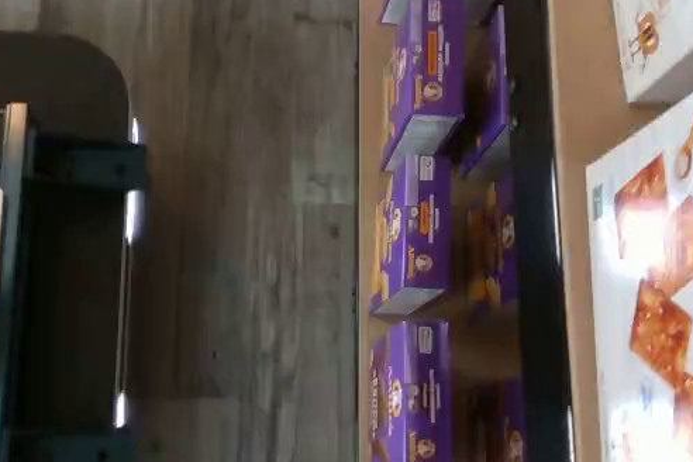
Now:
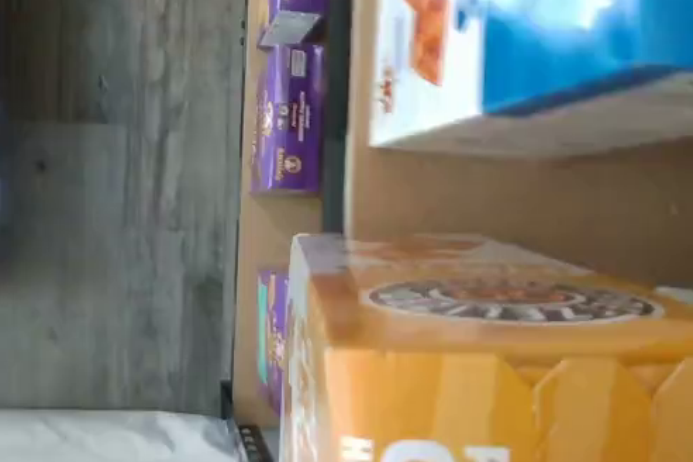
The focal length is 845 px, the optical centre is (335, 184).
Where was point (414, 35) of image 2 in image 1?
[678, 415]
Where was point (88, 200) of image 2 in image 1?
out of view
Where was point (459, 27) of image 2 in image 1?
out of view
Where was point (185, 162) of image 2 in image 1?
[298, 435]
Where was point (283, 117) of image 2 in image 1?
[414, 397]
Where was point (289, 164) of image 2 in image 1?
[422, 448]
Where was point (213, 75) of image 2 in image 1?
[324, 342]
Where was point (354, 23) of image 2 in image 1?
[570, 370]
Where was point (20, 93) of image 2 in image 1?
[137, 370]
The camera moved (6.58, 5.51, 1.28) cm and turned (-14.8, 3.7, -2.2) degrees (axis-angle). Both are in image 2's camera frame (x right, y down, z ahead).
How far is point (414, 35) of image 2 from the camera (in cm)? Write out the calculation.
Same point in image 1: (678, 415)
Lens distortion: small
Corrected for the turn = (678, 415) rotated by (14.8, -3.7, 2.2) degrees = (600, 200)
Parallax in x = 600 - 414 = 186 px
Pixels from centre = 600 - 335 = 265 px
Depth = (focal length * move right - pixels from centre * move ahead) / parallax = (845 * 6.58 - 265 * 1.28) / 186 = (5560.1 - 339.2) / 186 = 5220.9 / 186 = 28.1 cm
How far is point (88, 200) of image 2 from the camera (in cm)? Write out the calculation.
Same point in image 1: out of view, so can't triangulate
Depth by eye ~ 102.4 cm
